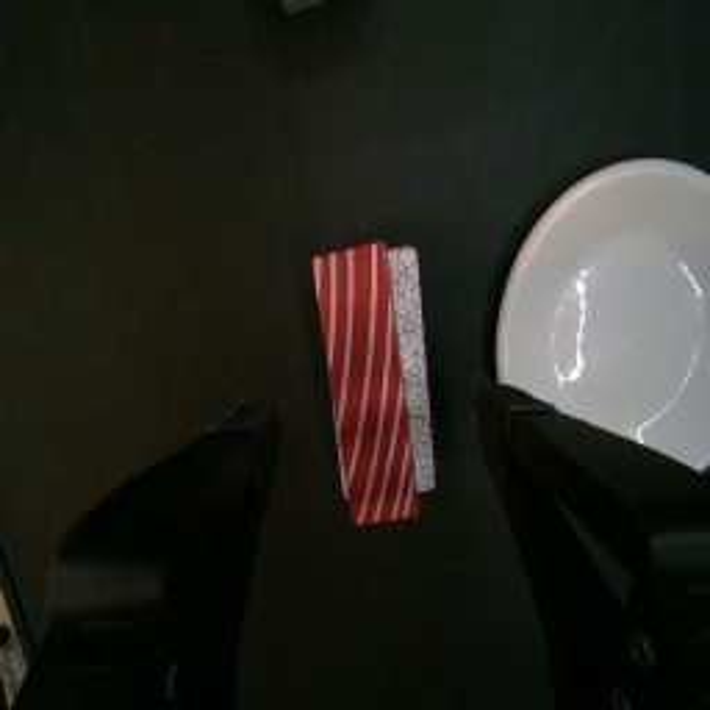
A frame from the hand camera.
Which is the more distant of the salmon sushi at 370,375 and the small white plate at 611,306? -> the small white plate
How much distance separates the camera from point 520,594? Roughly is fine. Say it as you would aloud. -> two hundred two millimetres
How far does the camera sit from point 181,292? Roughly is fine. Say it as you would aloud. -> one hundred ninety-five millimetres
